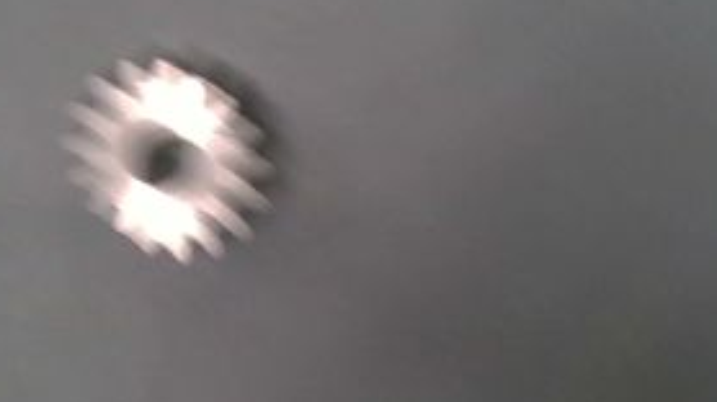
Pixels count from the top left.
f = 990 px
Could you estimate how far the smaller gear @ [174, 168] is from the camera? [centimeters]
22.2 centimeters.
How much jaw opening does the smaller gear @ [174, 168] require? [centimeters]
5.2 centimeters.
